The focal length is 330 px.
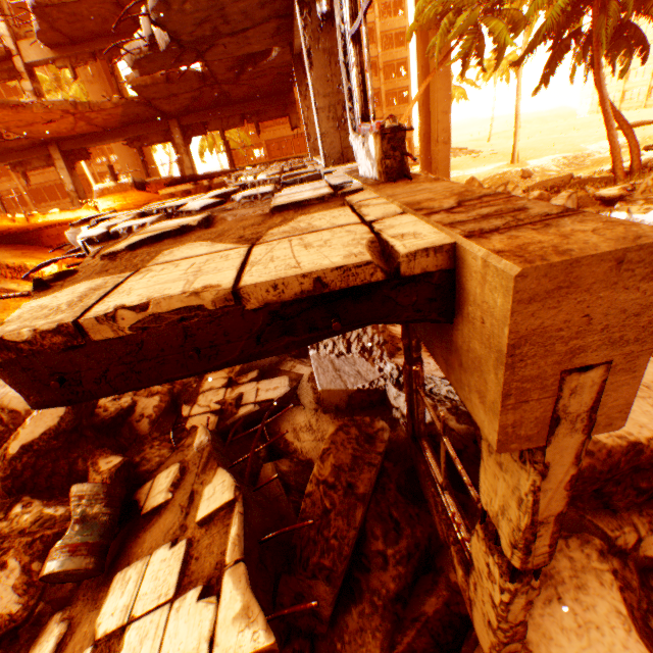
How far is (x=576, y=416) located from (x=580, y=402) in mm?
65

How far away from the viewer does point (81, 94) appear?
1028 inches

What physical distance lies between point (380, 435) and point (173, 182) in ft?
34.9

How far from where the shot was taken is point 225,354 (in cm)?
125

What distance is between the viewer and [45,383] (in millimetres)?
1238

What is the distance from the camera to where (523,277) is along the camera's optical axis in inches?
32.3

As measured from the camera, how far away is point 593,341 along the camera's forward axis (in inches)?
37.0

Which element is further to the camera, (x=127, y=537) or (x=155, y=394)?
(x=155, y=394)

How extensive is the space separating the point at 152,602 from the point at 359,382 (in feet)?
10.5

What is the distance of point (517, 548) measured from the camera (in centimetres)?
150

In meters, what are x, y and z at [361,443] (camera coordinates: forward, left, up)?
(3.27, -0.35, -1.17)

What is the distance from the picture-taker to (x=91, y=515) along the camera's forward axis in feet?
11.4

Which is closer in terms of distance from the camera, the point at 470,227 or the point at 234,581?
the point at 470,227

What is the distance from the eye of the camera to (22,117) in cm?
1048

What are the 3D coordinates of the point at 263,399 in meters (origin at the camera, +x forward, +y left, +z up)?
(5.29, 1.02, -1.18)

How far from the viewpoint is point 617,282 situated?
33.5 inches

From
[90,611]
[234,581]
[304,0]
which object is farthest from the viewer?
[304,0]

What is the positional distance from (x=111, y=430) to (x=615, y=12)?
1004 inches

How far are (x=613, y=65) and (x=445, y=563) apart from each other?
2807 centimetres

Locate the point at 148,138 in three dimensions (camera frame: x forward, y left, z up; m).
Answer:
(13.51, 7.37, 7.79)

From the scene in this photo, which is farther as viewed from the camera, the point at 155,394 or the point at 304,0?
the point at 155,394

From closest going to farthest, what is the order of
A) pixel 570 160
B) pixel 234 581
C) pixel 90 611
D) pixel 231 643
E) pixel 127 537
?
pixel 231 643 < pixel 234 581 < pixel 90 611 < pixel 127 537 < pixel 570 160

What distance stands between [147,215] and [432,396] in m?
4.31
